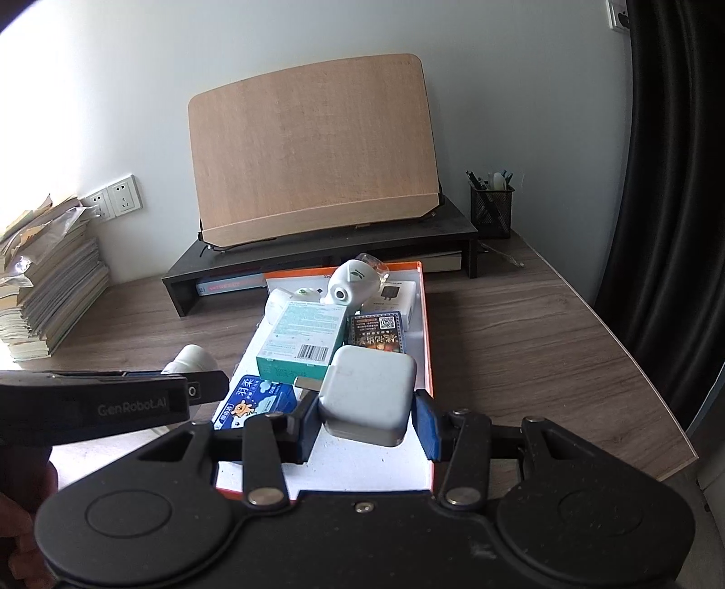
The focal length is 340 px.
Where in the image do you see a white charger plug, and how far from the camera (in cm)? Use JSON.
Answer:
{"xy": [367, 394], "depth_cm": 13.0}

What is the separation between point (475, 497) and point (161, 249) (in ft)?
2.596

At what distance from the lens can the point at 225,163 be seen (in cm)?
46.4

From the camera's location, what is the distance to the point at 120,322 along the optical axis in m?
0.528

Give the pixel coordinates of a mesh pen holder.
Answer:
[492, 211]

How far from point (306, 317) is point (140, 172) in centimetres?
56.2

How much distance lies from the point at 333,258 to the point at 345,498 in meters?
0.433

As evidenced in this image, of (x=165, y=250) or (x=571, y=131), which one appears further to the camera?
(x=165, y=250)

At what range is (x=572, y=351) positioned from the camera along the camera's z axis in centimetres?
33.4

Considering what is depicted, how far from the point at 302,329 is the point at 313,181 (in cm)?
26.2

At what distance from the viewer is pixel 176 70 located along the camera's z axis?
447 millimetres

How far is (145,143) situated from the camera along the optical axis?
52.3 cm

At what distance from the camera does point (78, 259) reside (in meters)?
0.556

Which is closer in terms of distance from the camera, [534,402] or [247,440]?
[247,440]

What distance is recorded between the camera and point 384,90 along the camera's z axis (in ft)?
1.399

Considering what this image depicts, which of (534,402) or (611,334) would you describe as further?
(611,334)

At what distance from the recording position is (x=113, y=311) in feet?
1.867

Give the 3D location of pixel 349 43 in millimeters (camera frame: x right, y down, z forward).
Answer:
(-27, -485, 452)

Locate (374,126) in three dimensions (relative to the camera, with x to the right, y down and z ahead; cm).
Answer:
(1.5, -28.5, 44.7)
